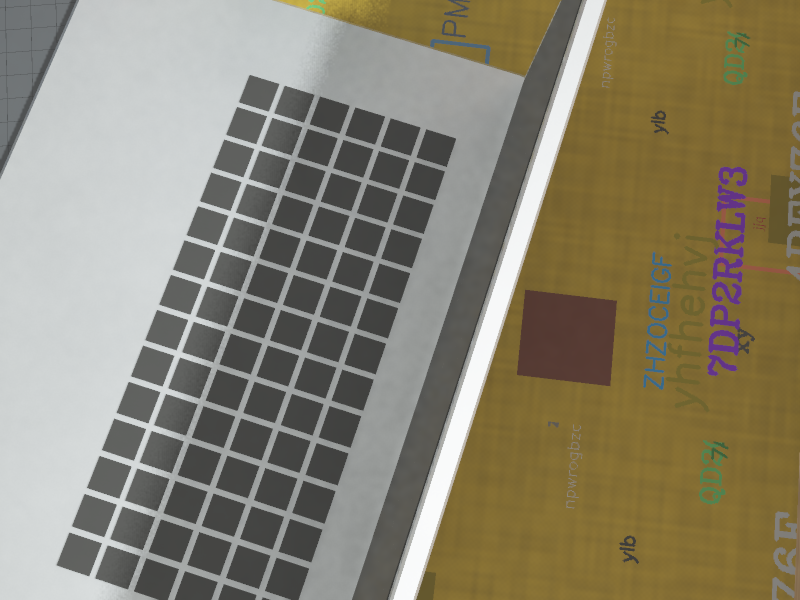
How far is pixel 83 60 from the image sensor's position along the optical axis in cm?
77.5

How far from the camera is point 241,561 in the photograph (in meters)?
0.698

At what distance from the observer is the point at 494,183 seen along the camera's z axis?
70.8 centimetres

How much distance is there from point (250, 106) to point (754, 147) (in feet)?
0.856

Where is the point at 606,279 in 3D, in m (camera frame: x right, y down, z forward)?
(0.104, -0.010, 0.759)

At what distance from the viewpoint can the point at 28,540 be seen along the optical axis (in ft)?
2.296

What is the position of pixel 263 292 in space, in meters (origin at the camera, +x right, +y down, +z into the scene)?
(-0.067, -0.004, 0.738)

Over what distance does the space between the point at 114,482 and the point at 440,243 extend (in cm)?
19.6

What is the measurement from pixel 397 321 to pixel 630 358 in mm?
117

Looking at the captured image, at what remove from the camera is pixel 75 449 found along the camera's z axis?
71.3 centimetres

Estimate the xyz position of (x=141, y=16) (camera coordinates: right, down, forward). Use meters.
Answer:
(-0.134, -0.147, 0.783)

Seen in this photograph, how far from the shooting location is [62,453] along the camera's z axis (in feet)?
2.338

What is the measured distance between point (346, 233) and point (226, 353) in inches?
3.34

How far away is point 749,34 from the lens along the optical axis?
0.802 meters

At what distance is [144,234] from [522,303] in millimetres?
191

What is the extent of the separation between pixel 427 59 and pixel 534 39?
61 mm

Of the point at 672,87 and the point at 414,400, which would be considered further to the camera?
the point at 672,87

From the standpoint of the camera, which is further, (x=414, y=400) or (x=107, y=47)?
(x=107, y=47)

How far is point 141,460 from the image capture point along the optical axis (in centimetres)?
71.1

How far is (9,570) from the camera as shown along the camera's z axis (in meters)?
0.696

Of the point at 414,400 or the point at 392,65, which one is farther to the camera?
the point at 392,65
